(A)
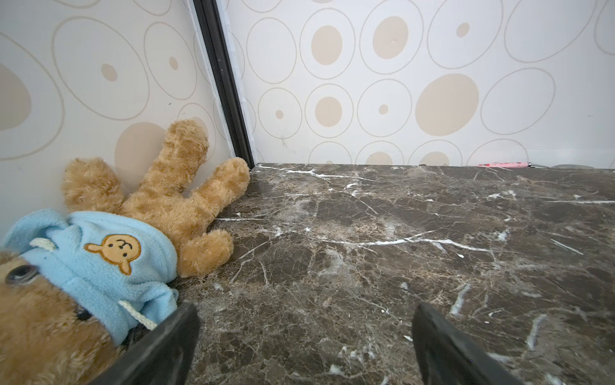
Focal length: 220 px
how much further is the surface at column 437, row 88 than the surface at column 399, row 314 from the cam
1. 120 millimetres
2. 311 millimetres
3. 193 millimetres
3

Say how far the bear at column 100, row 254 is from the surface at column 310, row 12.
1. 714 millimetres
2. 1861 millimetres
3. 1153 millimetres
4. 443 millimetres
4

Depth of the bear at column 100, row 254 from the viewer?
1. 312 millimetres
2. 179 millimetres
2

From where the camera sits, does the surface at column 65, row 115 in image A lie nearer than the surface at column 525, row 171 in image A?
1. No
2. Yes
2

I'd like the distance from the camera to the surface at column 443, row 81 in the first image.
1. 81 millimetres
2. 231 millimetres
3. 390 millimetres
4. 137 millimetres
3

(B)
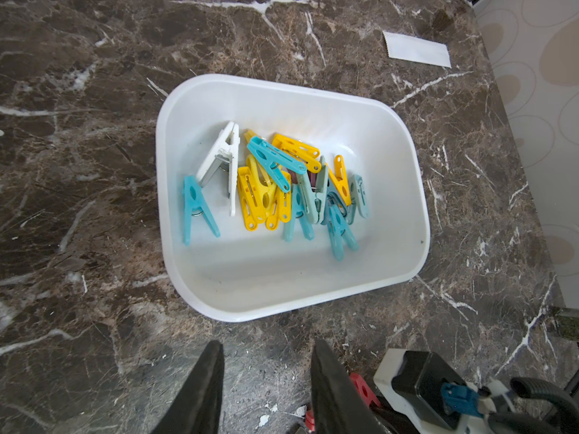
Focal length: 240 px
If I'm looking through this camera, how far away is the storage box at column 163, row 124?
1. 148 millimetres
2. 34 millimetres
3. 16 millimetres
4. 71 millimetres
1

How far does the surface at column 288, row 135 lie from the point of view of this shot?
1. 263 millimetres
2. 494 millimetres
1

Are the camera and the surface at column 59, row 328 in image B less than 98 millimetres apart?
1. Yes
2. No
2

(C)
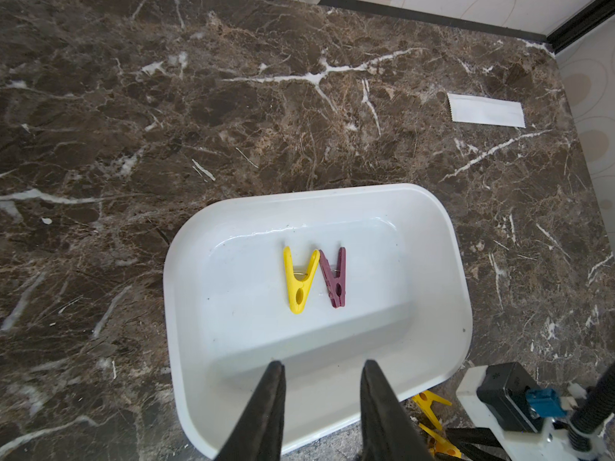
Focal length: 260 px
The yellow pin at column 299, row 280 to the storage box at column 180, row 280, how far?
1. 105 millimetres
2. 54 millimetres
1

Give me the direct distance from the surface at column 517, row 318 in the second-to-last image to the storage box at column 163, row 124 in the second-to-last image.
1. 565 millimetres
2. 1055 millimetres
1

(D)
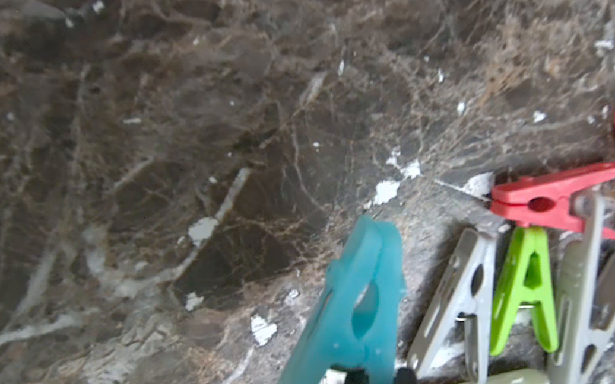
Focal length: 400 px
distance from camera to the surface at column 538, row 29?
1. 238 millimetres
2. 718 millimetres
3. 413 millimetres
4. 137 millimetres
4

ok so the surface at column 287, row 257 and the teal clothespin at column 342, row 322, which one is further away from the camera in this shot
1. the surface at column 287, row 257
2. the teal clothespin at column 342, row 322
1

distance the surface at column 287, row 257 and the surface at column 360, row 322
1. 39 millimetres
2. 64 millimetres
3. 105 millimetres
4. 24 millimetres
2

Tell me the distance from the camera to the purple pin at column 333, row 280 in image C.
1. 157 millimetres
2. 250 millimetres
2

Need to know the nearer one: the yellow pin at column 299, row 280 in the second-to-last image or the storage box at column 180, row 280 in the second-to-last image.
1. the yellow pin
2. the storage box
2

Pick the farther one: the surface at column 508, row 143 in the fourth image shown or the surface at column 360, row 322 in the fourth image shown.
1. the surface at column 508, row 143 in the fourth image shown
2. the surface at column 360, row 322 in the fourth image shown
1

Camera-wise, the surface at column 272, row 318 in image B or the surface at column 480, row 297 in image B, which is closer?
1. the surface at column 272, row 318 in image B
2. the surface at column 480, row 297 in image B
1

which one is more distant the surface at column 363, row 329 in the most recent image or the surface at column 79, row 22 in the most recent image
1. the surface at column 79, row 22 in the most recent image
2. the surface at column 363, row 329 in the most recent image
1

